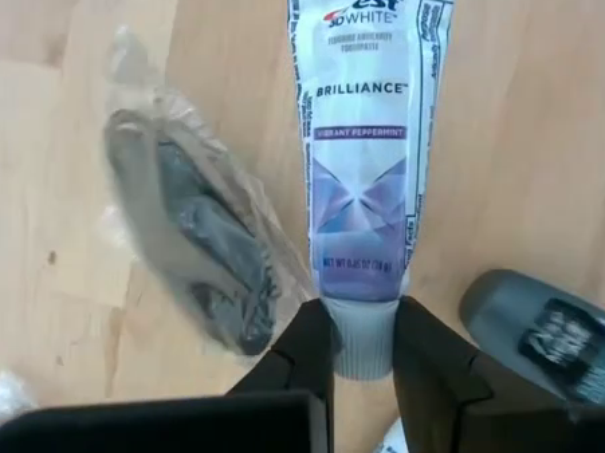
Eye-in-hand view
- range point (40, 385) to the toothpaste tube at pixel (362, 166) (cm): 19
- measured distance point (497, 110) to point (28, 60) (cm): 20
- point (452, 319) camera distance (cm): 17
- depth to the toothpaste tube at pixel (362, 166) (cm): 9
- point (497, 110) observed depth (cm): 17
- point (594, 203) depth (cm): 16
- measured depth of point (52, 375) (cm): 20
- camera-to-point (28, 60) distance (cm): 19
